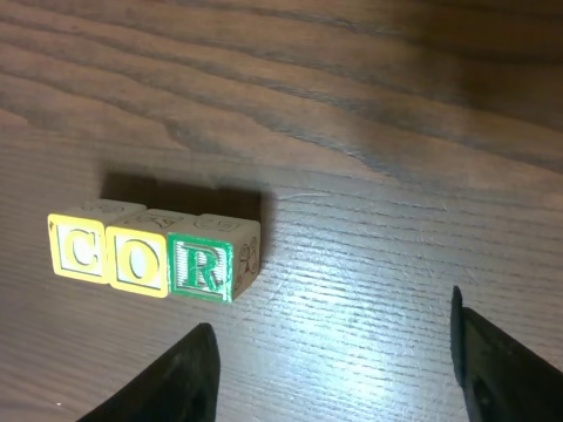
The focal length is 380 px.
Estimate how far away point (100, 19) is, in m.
0.172
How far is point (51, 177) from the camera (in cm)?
20.0
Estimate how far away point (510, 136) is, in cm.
14.8
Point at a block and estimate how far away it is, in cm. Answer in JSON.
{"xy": [77, 224], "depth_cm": 16.6}
